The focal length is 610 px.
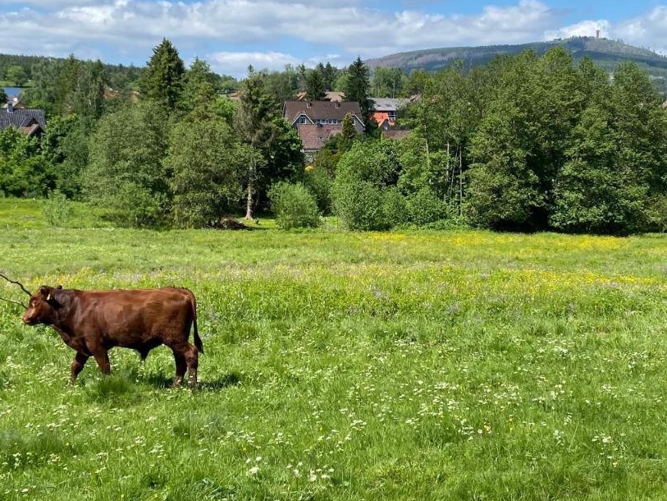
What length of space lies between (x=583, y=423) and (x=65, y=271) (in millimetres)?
25333

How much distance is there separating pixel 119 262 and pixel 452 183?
1753 inches

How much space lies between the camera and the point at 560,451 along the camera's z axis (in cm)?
871

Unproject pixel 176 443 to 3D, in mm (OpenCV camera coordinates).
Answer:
(-2225, 2729, 8969)

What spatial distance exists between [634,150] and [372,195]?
29332 millimetres

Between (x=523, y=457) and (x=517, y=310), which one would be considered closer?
(x=523, y=457)

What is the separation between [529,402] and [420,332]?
623 cm

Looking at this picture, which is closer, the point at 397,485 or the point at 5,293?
the point at 397,485

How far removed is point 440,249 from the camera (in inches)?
1696

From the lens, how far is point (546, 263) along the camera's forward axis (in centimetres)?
3595

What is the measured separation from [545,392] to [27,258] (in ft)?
102

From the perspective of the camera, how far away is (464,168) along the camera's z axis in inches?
2764

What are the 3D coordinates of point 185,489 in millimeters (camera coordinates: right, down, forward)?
(-1794, 2906, 7714)

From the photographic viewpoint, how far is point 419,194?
6703 centimetres

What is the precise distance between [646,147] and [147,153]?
55895 millimetres

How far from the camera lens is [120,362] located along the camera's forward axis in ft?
43.9

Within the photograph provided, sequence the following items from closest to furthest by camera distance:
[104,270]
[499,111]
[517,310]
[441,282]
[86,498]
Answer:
[86,498]
[517,310]
[441,282]
[104,270]
[499,111]

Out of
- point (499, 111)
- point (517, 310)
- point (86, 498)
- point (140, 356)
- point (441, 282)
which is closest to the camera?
point (86, 498)

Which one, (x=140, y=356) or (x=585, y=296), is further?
(x=585, y=296)

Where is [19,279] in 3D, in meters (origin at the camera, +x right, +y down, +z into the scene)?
(-12.92, 1.16, 25.68)

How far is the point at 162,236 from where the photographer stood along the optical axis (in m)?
51.5

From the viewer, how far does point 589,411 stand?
33.6ft

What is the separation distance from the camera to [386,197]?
64.8m
